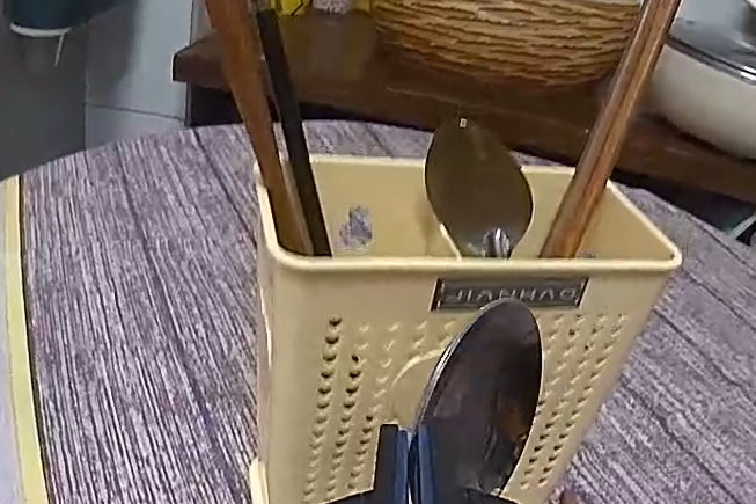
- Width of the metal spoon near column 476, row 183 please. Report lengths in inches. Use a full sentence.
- The span of the metal spoon near column 476, row 183 from edge to edge is 1.4 inches.
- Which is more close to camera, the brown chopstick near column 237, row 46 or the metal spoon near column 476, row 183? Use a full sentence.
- For the brown chopstick near column 237, row 46 versus the metal spoon near column 476, row 183, closer to the camera is the brown chopstick.
